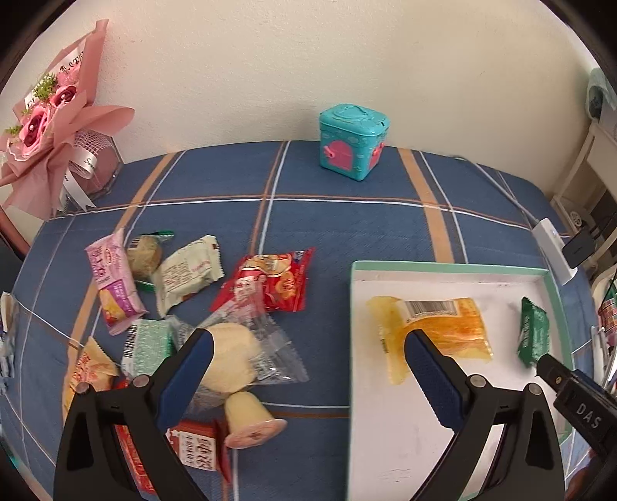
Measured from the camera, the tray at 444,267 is 8 in away.
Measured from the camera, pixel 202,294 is 8 in away.
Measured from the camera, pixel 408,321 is 6 in away.
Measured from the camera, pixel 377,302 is 7 in away.
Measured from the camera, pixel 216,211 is 11 in away.
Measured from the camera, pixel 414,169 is 13 in away.
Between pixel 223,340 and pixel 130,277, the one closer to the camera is pixel 223,340.
